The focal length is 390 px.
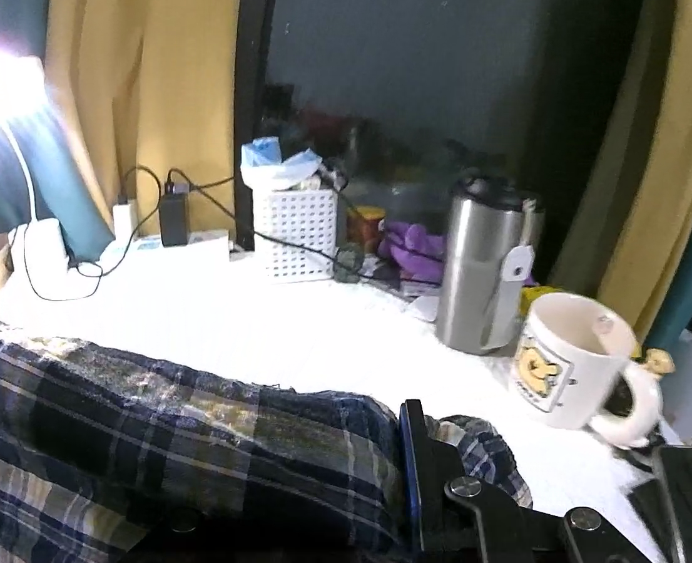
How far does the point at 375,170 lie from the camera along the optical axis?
55.9cm

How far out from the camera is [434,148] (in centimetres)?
55.2

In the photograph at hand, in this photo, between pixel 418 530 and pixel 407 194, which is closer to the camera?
pixel 418 530

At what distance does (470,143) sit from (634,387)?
44.3 cm

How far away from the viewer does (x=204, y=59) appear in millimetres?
395

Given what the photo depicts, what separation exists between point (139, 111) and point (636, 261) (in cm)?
76.9

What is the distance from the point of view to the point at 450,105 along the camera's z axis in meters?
0.522

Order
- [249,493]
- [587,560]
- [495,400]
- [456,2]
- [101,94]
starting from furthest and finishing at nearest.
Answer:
1. [456,2]
2. [101,94]
3. [495,400]
4. [249,493]
5. [587,560]

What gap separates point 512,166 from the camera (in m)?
0.574

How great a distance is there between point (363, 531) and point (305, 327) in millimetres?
330

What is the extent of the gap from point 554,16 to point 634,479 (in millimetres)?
653

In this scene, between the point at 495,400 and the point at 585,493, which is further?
the point at 495,400

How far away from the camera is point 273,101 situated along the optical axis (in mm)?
490

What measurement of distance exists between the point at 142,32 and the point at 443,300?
50.1 centimetres

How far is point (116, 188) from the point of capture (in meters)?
0.485

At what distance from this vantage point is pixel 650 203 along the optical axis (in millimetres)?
448

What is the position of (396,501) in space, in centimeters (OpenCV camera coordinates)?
(1.1, 5.2, 8.0)

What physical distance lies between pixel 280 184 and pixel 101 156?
0.914 feet

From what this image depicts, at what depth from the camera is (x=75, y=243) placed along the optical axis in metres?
0.475

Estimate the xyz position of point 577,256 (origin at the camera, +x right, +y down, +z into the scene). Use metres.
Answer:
(0.414, -0.053, 0.602)

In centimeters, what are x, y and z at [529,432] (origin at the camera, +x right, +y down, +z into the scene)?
(14.8, 12.1, 26.8)

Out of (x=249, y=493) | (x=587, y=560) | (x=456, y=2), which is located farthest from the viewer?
(x=456, y=2)
